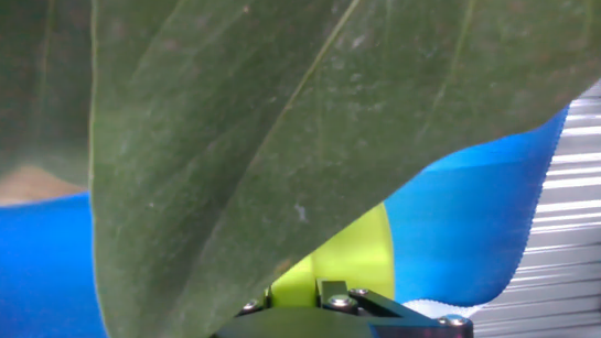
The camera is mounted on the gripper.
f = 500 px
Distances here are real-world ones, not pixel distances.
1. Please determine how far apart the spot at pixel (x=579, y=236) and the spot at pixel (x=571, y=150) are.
~17.1 cm.
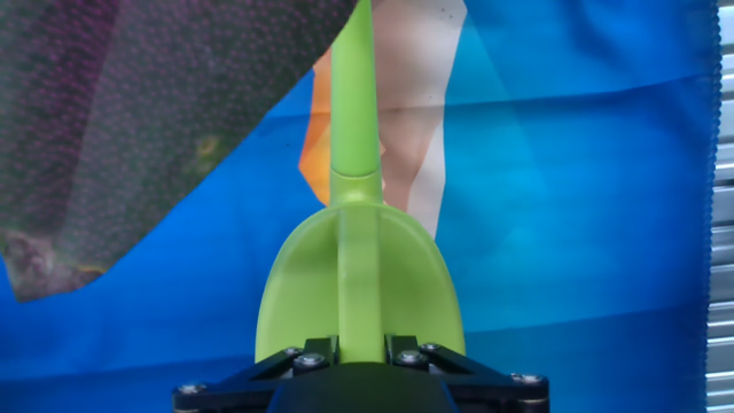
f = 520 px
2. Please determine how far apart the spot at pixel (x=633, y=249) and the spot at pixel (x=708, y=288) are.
~9.0 cm.
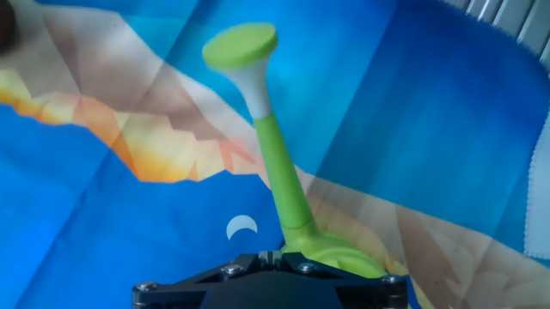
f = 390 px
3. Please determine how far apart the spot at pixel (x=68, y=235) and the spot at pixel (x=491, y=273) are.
~50.9 cm.
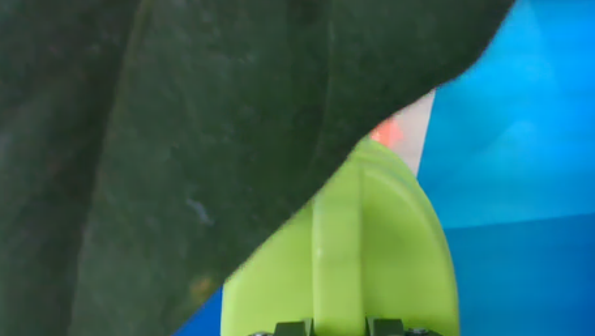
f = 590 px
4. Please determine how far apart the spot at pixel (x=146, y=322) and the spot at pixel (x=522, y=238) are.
~47.7 cm.
